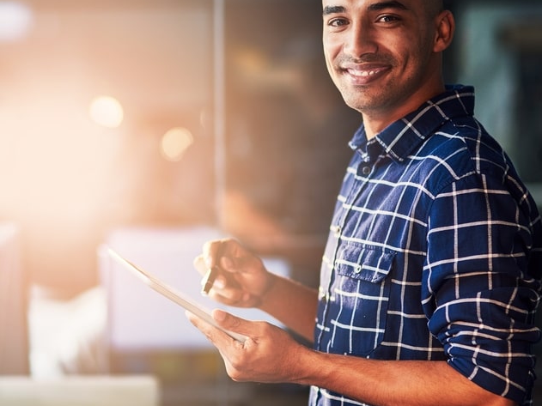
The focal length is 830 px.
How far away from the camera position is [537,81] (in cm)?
479

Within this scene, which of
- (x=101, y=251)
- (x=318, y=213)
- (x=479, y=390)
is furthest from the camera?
(x=318, y=213)

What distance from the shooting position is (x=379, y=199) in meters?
1.21

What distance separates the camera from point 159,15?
4.90 metres

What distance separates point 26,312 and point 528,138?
356cm

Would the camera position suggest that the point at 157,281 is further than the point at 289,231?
No

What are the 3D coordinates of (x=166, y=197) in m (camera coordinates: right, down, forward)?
(-0.60, -0.03, 4.69)

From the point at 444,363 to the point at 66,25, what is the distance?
4.40 metres

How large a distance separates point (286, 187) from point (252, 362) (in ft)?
12.0

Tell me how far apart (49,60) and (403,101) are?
164 inches

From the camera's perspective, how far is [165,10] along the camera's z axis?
4896mm

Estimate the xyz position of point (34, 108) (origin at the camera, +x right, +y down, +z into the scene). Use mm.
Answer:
(-1449, -579, 4965)

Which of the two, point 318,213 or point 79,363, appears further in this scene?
point 318,213

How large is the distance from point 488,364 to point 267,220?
11.9 ft

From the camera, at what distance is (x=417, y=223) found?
1.12 meters

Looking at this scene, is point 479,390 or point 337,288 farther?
point 337,288

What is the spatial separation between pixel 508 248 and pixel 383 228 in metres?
0.18

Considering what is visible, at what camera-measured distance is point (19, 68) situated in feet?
16.6

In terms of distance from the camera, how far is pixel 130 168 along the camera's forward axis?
188 inches

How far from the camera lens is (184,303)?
110 centimetres

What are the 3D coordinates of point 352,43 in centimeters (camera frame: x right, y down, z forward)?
(12, -24, 122)

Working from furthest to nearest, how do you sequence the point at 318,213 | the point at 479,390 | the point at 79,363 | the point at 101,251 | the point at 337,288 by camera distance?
the point at 318,213, the point at 79,363, the point at 101,251, the point at 337,288, the point at 479,390

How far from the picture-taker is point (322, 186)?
180 inches
